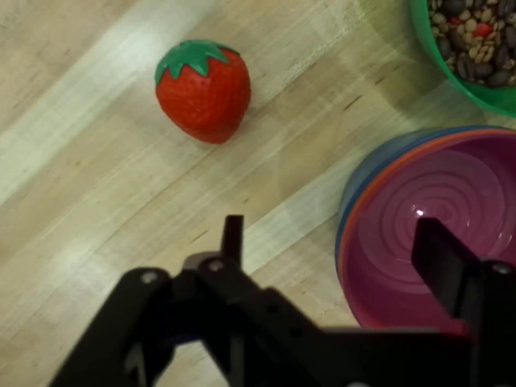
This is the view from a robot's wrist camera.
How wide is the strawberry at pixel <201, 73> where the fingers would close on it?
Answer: 4.5 cm.
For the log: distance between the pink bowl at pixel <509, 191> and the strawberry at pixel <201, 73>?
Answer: 17.6 cm.
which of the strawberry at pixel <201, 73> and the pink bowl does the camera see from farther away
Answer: The pink bowl.
